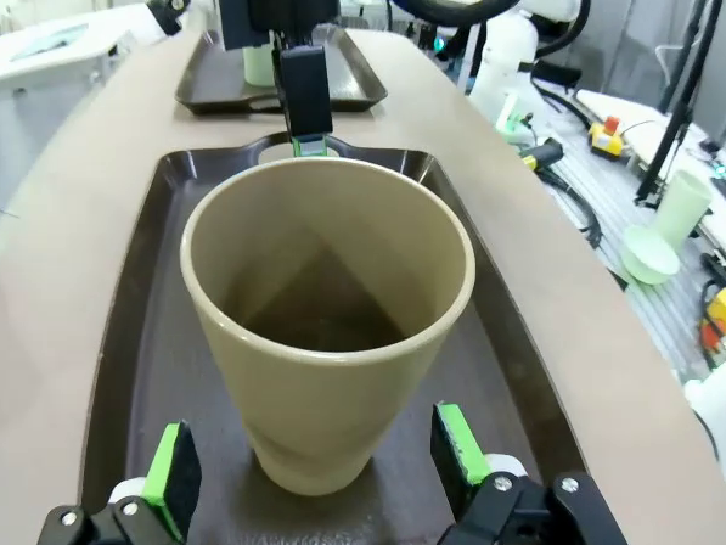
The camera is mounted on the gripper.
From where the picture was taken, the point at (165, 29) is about 0.266m away.
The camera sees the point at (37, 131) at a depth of 2.120m.
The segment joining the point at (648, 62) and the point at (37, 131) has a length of 4.433m.
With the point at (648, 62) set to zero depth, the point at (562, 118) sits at -1.654m.
